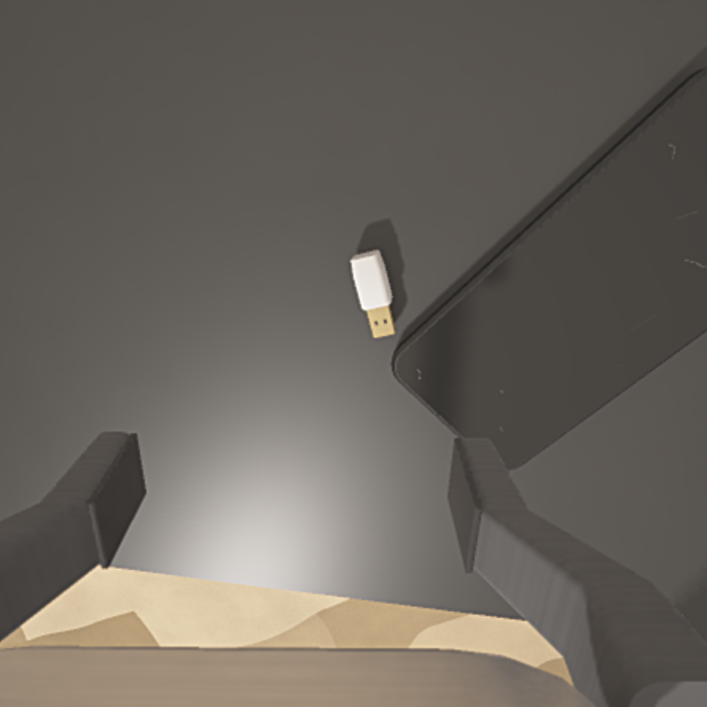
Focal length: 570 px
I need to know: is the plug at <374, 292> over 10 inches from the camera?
No
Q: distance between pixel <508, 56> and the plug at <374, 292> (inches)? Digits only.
3
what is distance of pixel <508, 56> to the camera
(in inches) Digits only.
7
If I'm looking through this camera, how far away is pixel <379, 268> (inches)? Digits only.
8
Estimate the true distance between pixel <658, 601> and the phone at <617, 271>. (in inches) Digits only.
5
